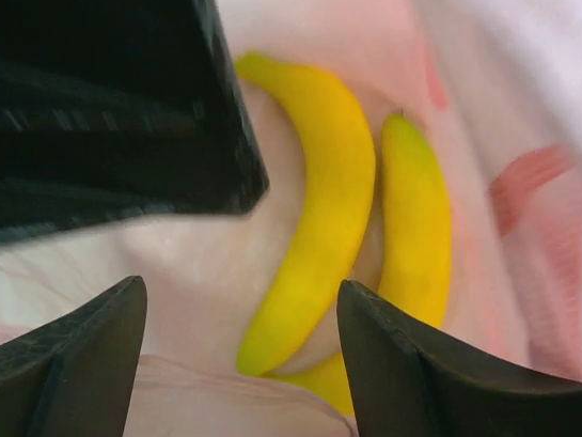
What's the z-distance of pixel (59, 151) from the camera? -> Close to 2.9 inches.
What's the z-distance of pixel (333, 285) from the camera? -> Close to 9.4 inches.
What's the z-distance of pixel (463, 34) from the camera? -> Close to 10.5 inches.
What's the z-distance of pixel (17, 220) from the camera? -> Close to 2.8 inches.
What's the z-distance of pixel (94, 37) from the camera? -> Close to 2.6 inches.
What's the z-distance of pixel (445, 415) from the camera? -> Close to 2.8 inches.
